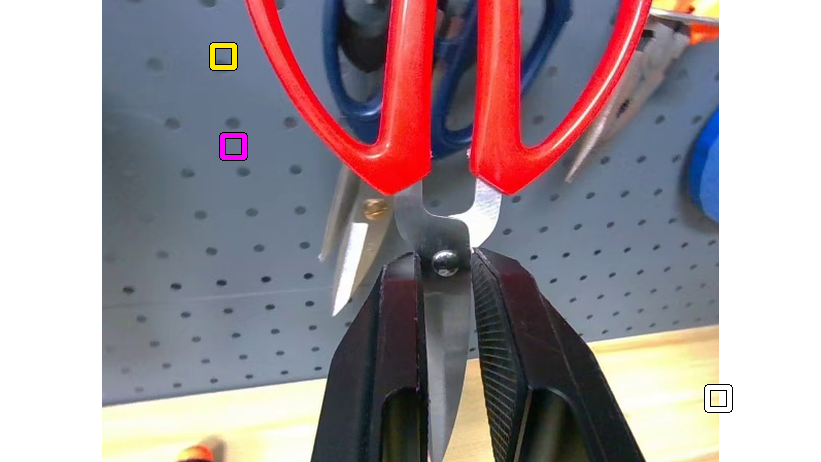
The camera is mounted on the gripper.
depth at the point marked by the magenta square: 195 mm
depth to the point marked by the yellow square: 169 mm
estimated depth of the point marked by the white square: 321 mm
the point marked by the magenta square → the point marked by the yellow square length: 42 mm
